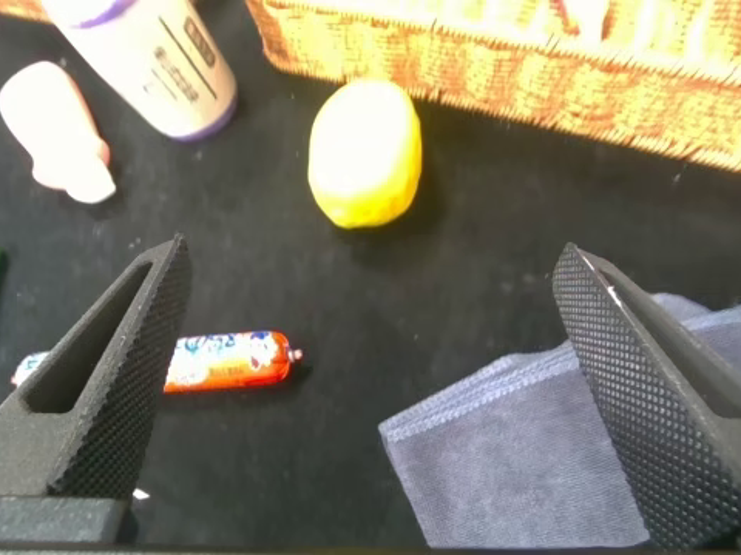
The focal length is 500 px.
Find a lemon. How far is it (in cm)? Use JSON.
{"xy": [366, 151], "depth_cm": 25.0}
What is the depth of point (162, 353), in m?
0.108
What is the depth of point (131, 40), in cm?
25.2
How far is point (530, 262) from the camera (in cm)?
26.5
